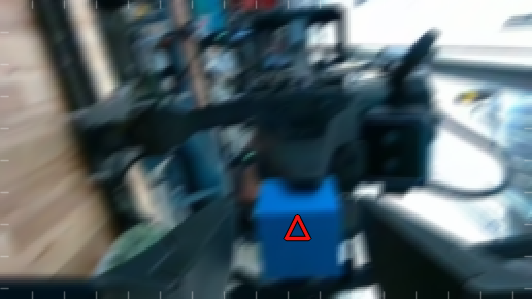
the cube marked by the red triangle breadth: 3.0 centimetres
